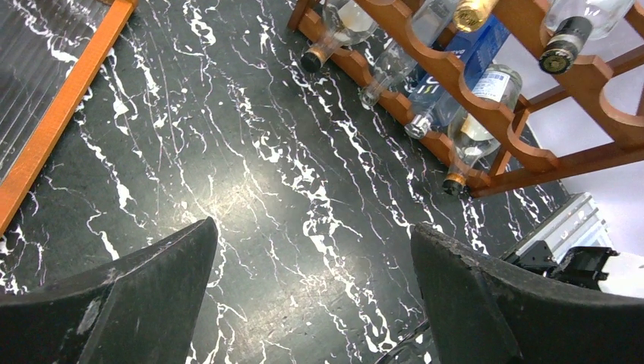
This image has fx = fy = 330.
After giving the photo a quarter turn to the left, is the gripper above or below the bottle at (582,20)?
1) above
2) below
2)
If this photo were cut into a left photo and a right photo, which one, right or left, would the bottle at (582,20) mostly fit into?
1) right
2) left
1)
